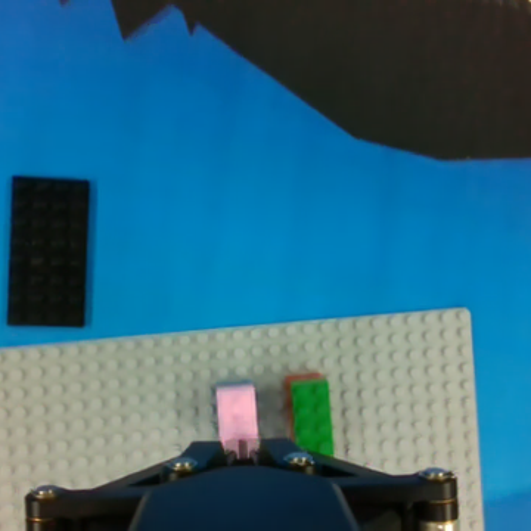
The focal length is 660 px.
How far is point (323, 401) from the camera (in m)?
0.292
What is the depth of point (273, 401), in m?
0.304
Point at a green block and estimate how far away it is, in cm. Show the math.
Pixel: (311, 421)
Edge pixels: (292, 419), (330, 416)
Apparent size = √((330 - 292)² + (419 - 416)²) = 38 px
True size ≈ 1.7 cm
Distance from the camera = focal length · true size / apparent size = 660 · 1.7 / 38 = 29.5 cm
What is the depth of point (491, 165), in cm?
31.1
